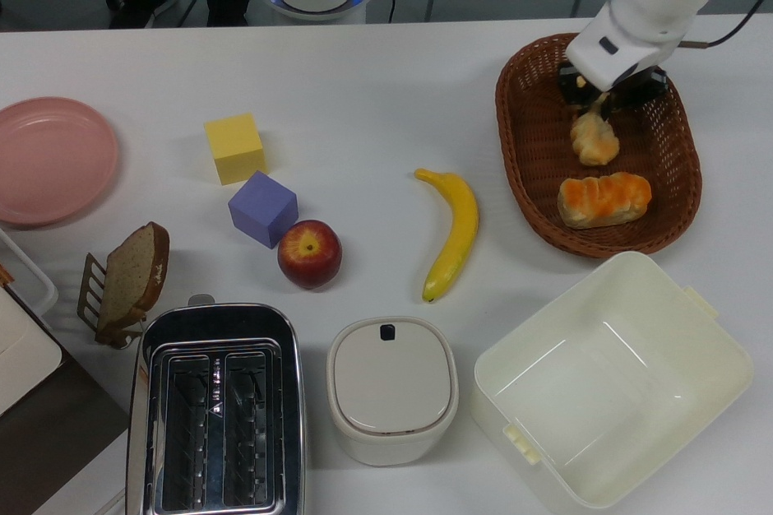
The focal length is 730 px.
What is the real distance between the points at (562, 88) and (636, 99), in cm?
9.7
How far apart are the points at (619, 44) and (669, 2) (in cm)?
7.9
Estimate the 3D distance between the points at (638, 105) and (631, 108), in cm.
0.8
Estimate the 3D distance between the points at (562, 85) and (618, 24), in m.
0.15
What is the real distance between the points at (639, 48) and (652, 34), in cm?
2.2
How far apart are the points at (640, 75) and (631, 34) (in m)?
0.08
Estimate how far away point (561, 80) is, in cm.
89.9
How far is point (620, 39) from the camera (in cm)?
77.1
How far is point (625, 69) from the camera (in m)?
0.77
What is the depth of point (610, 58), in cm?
77.3
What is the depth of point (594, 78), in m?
0.78
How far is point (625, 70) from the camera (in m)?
0.77
